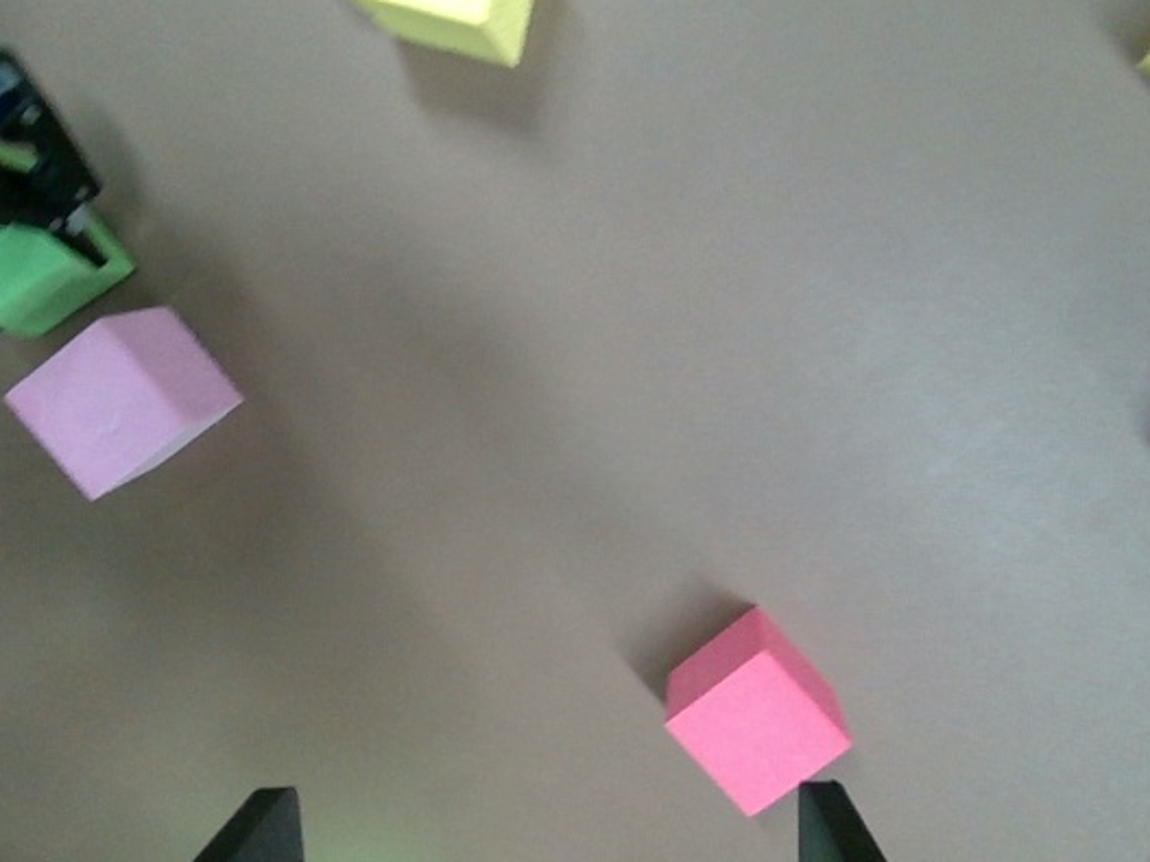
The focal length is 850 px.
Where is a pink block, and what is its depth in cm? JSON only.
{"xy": [134, 385], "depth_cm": 37.8}
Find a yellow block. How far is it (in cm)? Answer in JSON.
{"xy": [468, 7], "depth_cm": 33.6}
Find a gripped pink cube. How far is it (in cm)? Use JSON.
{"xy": [756, 716], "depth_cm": 37.7}
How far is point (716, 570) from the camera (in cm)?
42.7
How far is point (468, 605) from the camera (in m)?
0.445
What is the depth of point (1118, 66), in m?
0.367
